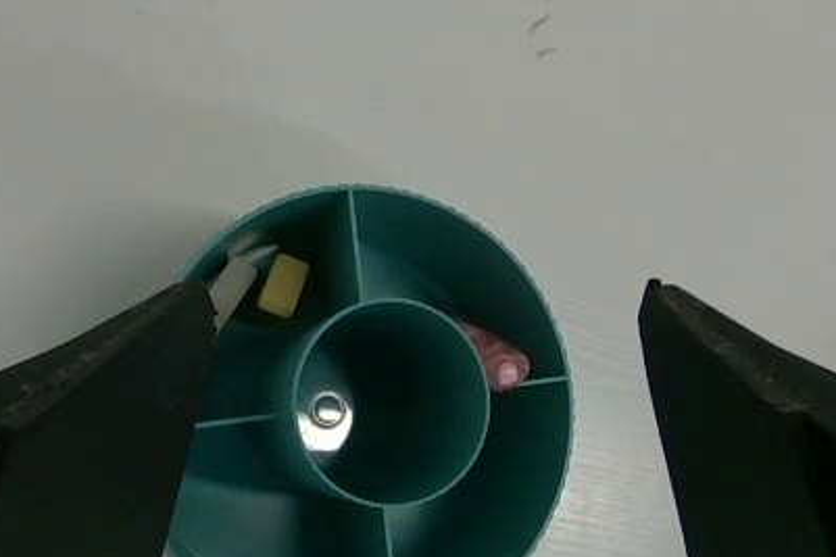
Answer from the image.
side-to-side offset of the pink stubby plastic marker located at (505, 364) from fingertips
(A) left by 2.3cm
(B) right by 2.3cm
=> B
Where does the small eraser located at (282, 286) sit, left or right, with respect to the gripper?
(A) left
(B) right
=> A
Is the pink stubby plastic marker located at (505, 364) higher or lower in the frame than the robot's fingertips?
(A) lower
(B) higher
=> A
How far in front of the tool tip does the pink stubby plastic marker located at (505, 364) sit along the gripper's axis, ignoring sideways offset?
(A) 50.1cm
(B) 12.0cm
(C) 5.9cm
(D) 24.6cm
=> C
